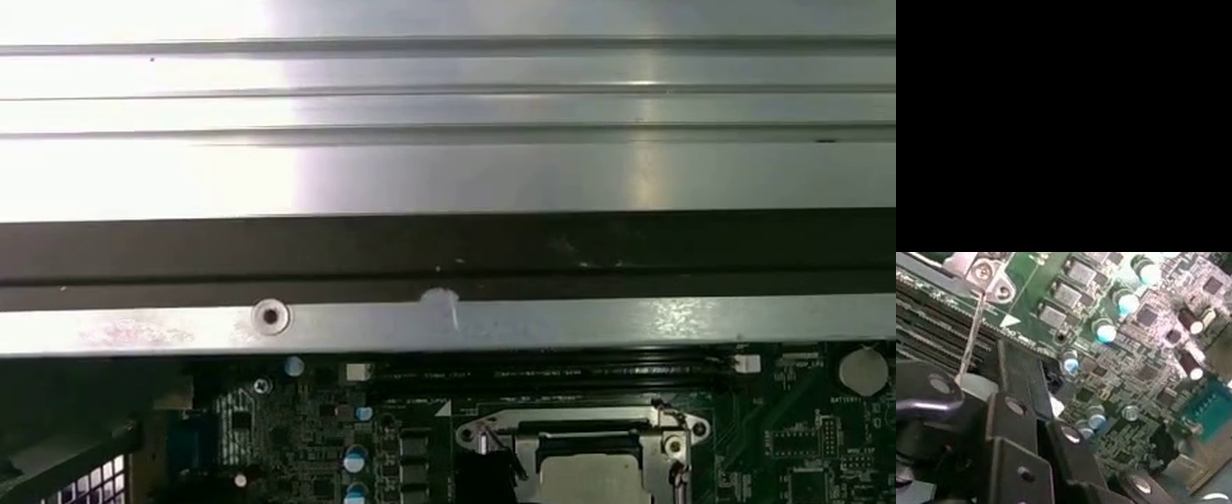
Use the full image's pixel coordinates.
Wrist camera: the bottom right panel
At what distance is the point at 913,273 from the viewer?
19.9 centimetres

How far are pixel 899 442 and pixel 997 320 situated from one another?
12.1cm

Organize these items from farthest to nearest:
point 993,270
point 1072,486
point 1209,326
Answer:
point 1209,326 → point 993,270 → point 1072,486

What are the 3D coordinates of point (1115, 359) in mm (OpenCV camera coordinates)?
(22, -8, 232)

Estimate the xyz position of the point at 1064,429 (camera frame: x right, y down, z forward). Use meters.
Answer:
(0.000, 0.013, 0.126)

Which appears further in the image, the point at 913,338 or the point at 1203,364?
the point at 1203,364

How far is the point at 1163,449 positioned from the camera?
0.242 metres

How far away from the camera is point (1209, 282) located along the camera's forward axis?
0.219m

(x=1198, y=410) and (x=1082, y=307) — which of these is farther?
(x=1198, y=410)

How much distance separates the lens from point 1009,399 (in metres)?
0.121

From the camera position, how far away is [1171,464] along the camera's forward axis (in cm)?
23.3

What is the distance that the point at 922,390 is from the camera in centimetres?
10.4

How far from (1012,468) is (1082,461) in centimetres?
2.8

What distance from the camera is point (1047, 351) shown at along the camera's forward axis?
0.226 m

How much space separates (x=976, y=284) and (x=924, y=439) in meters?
0.111

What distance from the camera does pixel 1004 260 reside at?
0.198 meters

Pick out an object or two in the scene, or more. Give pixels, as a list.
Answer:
- thin wire-like probe (974, 332)

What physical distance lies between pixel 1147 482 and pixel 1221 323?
12.5cm
